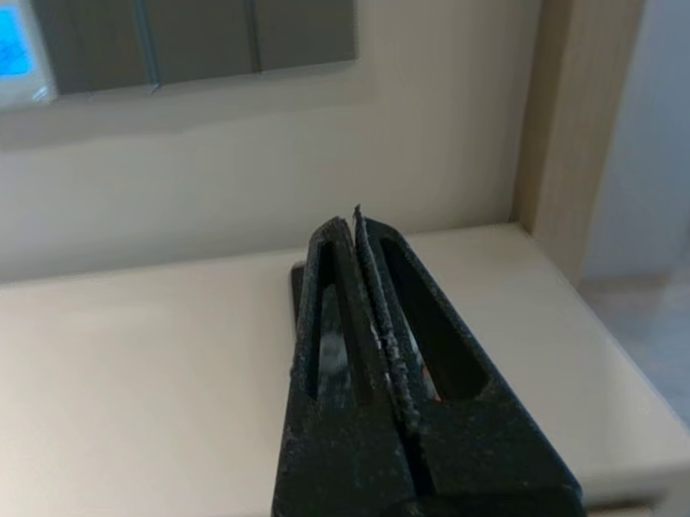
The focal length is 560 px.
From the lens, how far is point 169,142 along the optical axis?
0.50 m

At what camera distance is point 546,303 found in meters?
0.51

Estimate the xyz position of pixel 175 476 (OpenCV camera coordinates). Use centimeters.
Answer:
(-11.4, 14.7, 36.1)

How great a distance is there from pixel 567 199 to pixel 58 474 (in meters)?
0.51

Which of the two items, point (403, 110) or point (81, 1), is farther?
point (403, 110)

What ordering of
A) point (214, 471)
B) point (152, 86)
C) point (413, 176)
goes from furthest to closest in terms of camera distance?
point (413, 176), point (152, 86), point (214, 471)

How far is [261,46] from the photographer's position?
45.3 cm

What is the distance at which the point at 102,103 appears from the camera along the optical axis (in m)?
0.47

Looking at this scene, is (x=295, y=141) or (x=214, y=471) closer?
(x=214, y=471)

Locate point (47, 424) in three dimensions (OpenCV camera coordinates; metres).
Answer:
(-0.223, 0.125, 0.393)

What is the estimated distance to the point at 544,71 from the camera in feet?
1.71

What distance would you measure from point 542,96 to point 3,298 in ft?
1.81

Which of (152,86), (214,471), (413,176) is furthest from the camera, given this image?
(413,176)

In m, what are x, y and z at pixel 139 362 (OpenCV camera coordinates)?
(-0.171, 0.087, 0.447)

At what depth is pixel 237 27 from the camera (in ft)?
1.44

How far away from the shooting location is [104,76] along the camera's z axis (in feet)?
1.45

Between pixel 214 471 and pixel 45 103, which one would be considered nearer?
pixel 214 471

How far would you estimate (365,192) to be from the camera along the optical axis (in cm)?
56.1

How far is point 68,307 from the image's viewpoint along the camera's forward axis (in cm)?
50.7

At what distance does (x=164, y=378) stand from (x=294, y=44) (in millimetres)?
293

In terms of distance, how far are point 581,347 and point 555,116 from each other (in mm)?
207

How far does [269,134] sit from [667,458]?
0.39 m

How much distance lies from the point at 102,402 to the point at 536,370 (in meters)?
0.34
